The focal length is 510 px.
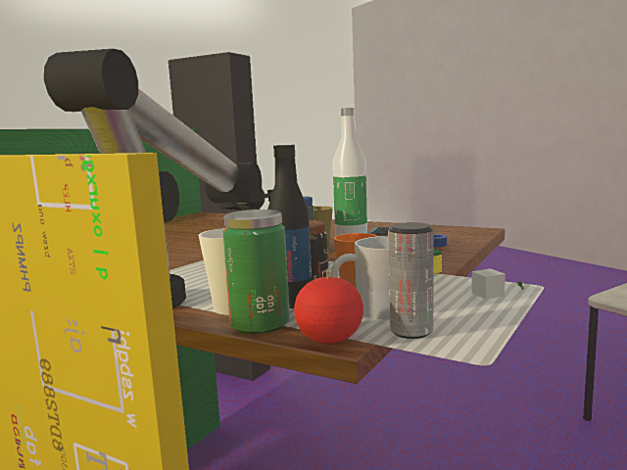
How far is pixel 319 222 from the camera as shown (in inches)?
34.76

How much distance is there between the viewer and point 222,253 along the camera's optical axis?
2.299 feet

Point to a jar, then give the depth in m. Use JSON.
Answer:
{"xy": [256, 270], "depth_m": 0.629}

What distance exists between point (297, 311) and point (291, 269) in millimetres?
138

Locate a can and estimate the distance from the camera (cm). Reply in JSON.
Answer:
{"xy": [410, 279], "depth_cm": 58.9}

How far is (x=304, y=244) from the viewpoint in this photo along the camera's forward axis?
729 mm

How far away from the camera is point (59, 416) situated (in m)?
0.361

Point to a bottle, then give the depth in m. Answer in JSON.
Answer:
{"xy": [292, 219], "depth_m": 0.714}

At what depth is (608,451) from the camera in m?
1.619

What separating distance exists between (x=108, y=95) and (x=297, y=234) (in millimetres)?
292

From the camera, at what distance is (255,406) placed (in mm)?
2051

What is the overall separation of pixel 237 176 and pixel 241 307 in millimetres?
326

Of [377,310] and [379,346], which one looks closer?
[379,346]

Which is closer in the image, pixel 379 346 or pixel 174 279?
pixel 379 346

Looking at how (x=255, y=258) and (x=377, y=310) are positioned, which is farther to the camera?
(x=377, y=310)

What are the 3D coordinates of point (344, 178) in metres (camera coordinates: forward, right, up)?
(1.142, 0.069, 0.126)

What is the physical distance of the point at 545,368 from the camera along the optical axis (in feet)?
7.255

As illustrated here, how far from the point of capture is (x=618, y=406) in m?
1.874

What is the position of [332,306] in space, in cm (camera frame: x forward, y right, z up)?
(57.3, 2.1, -8.0)

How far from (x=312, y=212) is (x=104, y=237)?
76.0 cm
